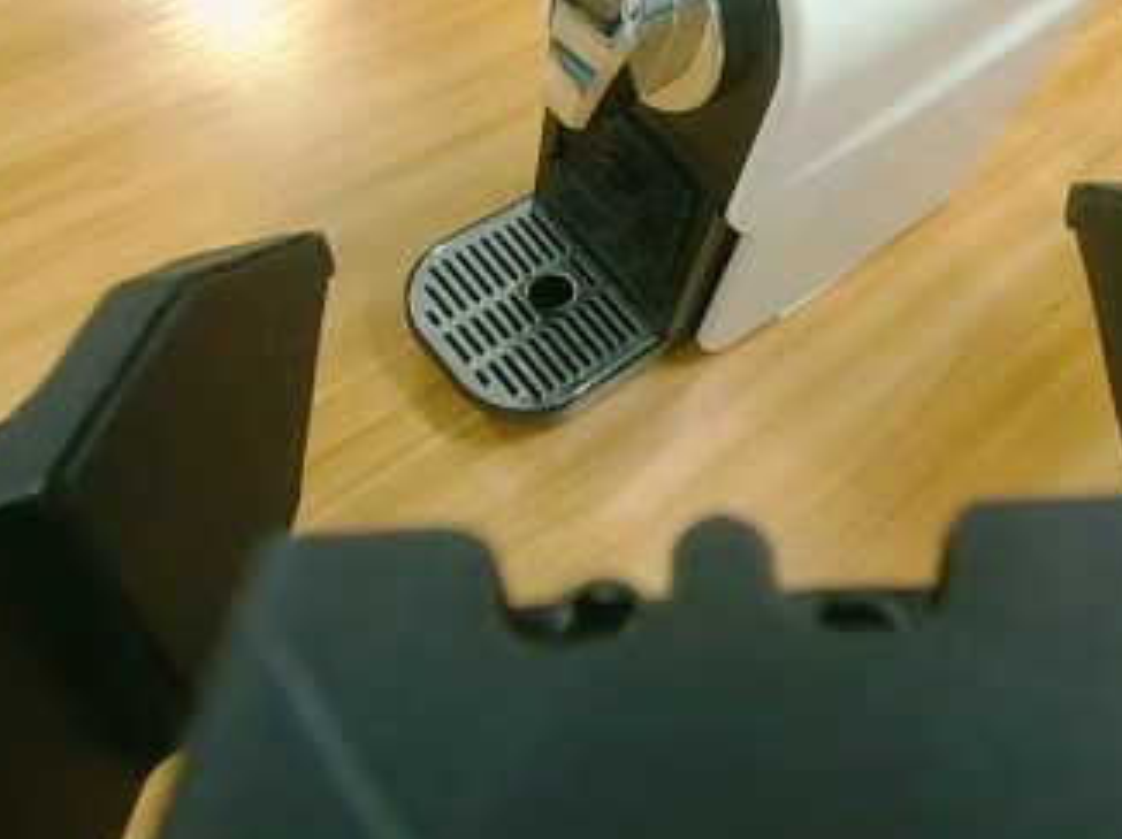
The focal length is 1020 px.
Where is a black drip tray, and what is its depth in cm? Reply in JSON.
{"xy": [516, 312], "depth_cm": 39.3}
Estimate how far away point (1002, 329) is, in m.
0.477
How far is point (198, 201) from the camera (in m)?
0.413
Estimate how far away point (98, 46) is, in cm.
43.9
